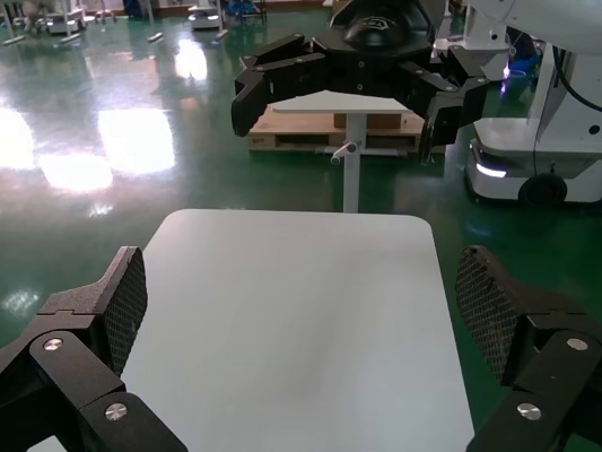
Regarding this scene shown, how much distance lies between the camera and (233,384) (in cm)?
67.9

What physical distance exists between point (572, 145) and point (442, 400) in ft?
6.14

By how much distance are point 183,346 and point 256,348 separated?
0.11 m

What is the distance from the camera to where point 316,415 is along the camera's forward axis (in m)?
0.65

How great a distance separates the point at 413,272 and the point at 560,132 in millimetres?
1592

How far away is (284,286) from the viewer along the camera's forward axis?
2.844 feet

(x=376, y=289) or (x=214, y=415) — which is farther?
(x=376, y=289)

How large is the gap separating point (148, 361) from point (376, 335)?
0.35 metres

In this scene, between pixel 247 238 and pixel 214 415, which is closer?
pixel 214 415

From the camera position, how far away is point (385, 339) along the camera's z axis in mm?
774

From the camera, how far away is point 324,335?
77.5 cm

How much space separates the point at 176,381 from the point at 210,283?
21.8 cm

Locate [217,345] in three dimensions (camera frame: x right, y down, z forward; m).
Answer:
(-0.128, 0.182, 0.738)

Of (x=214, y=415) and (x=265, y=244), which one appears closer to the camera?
(x=214, y=415)

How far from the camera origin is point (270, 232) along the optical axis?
1013 mm

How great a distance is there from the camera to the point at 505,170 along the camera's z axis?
7.800ft

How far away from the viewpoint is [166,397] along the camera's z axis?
652 millimetres

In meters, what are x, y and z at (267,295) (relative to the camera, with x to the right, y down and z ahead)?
(-0.060, 0.120, 0.844)

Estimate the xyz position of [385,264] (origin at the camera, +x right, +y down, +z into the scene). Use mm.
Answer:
(158, 74, 945)

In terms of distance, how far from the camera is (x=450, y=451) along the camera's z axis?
61.1 cm
